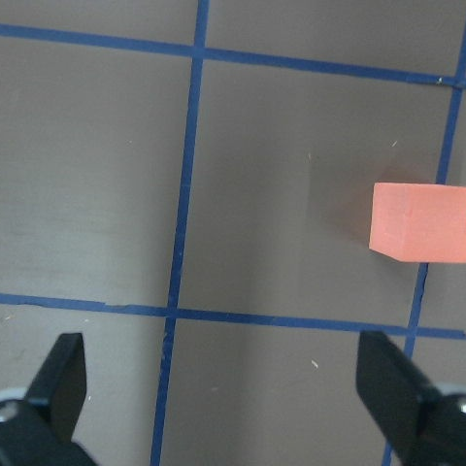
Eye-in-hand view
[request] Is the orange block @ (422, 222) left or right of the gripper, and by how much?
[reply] Right by 17.8 centimetres.
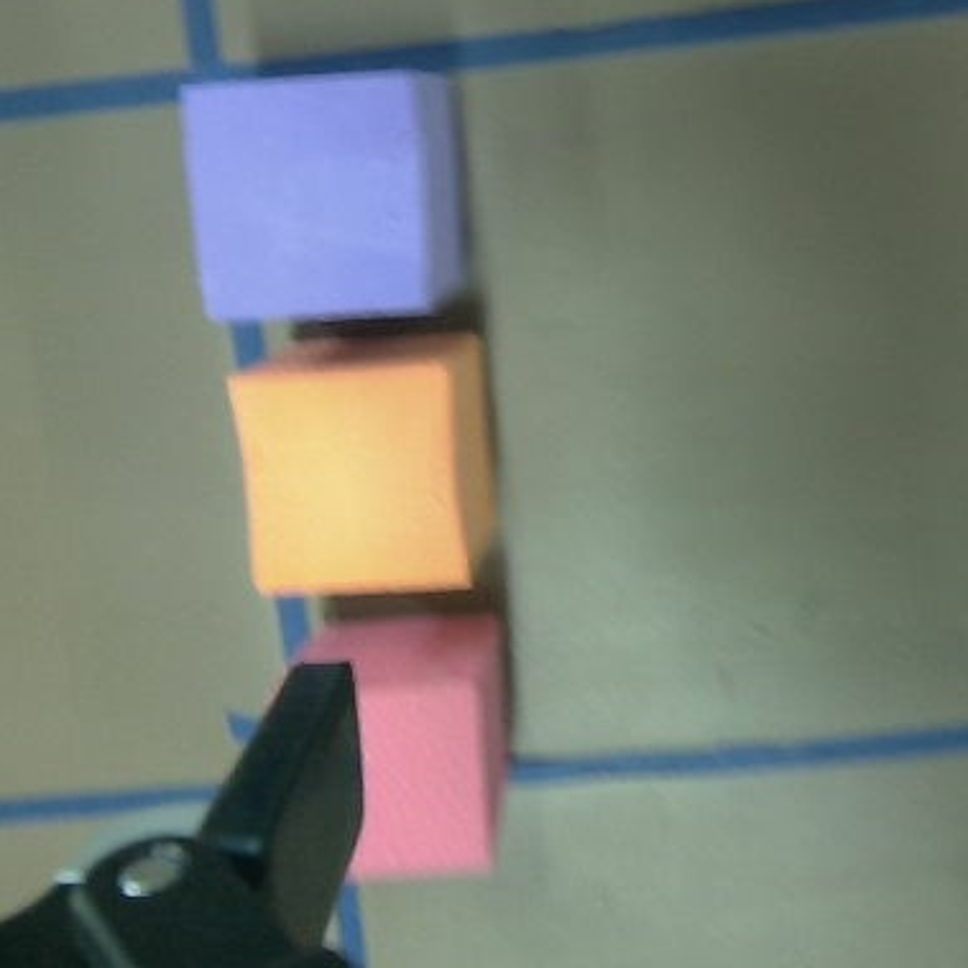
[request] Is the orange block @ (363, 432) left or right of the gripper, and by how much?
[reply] Left by 8.7 centimetres.
